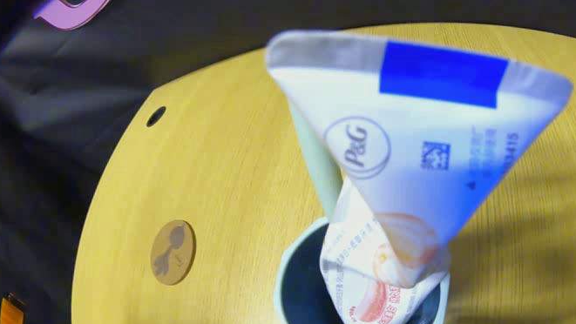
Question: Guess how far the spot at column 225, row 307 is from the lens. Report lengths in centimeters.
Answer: Depth: 23.1 cm.

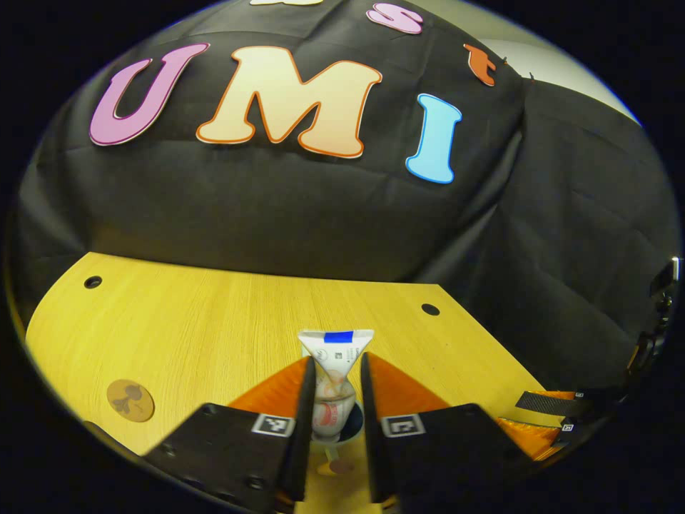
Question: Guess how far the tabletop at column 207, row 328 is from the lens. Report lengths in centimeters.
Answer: Depth: 33.5 cm.

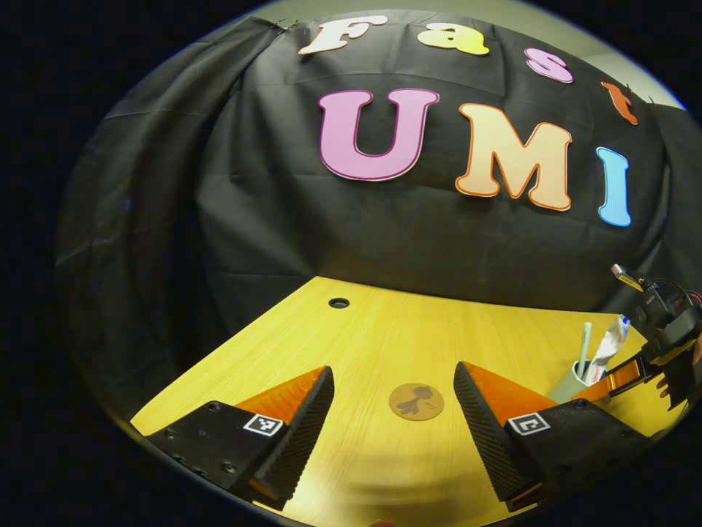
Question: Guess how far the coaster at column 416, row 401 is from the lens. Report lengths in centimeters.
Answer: Depth: 27.9 cm.

